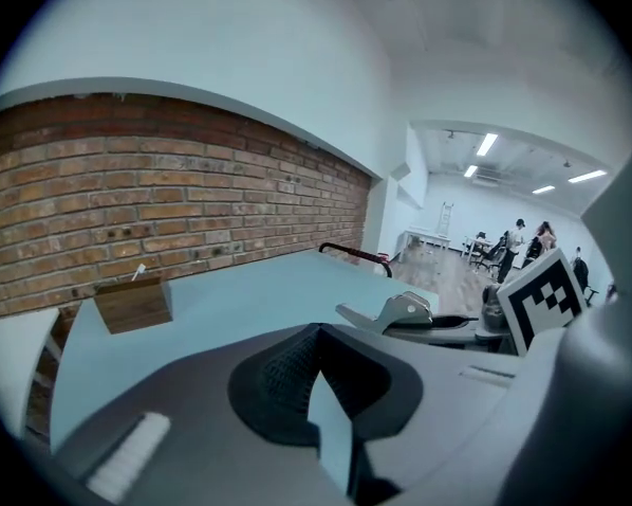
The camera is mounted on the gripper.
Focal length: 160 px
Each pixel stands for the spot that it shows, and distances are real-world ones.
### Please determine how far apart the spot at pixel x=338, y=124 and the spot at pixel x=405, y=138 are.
They're about 99.6 cm apart.

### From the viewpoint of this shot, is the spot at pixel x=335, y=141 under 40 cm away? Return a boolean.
False

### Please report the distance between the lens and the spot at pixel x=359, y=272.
It's about 79.2 cm away.

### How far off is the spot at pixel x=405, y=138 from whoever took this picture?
About 123.8 cm from the camera.

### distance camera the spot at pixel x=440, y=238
About 308.4 cm.

